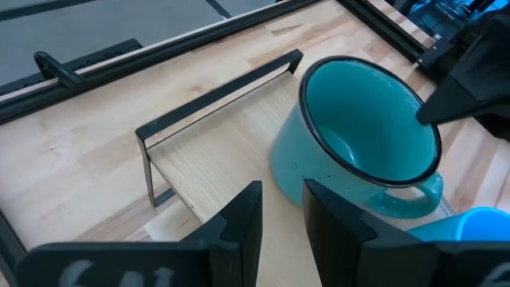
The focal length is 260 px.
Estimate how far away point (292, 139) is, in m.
0.200
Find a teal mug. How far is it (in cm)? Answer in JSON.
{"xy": [353, 143], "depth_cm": 26.2}
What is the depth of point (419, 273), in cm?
4.0
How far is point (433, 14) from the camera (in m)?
2.448
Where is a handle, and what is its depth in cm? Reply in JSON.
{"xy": [394, 206], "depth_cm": 22.7}
